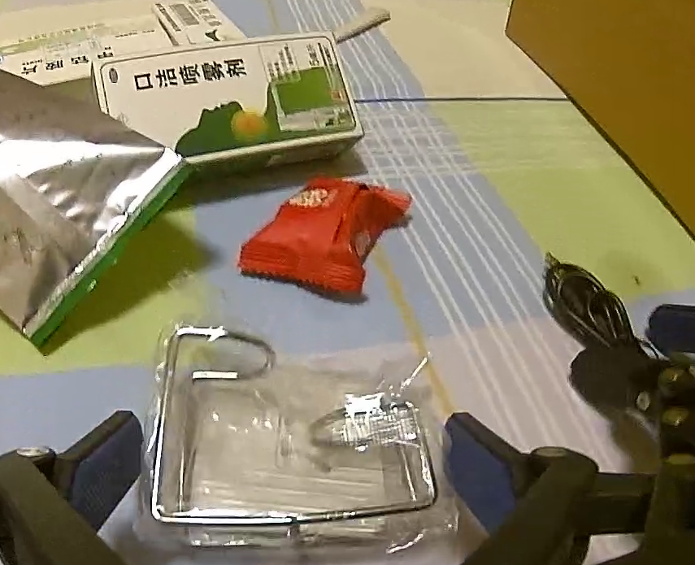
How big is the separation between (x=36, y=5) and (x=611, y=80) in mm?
413

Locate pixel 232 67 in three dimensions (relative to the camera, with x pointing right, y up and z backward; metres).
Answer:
(-0.049, 0.093, -0.248)

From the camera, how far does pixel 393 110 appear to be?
330 millimetres

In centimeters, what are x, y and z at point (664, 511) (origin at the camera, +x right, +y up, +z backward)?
(4.8, -3.4, -7.8)

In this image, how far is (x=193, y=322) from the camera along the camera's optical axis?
0.21m

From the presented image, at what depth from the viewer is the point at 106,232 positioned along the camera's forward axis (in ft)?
0.62

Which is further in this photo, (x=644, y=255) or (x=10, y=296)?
(x=644, y=255)

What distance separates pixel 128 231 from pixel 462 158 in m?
0.18

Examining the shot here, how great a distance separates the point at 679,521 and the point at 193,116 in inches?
8.80

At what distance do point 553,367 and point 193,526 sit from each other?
0.465 feet

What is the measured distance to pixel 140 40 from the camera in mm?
305

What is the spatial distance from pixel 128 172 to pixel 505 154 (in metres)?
0.20

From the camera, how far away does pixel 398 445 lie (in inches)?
5.98

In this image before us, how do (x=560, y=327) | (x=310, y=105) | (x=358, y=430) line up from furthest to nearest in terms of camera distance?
(x=310, y=105) > (x=560, y=327) > (x=358, y=430)

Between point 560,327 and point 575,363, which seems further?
point 560,327

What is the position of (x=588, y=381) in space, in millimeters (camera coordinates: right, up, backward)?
(85, -35, -200)

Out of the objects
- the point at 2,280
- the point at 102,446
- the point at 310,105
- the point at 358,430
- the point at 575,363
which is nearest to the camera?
the point at 102,446

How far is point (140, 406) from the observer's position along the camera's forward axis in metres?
0.18

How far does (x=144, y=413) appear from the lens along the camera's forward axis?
0.18m

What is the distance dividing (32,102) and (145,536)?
165 mm

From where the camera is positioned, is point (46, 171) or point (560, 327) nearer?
point (46, 171)

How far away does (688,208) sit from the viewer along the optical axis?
286 mm

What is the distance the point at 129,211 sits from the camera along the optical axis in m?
0.19
